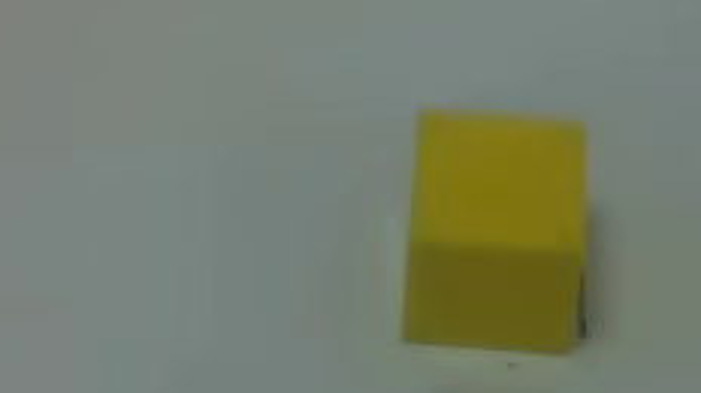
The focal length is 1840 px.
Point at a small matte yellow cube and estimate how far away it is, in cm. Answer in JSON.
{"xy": [497, 261], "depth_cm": 40.6}
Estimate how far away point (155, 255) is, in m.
0.445
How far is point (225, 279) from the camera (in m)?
0.442
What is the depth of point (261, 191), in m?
0.460
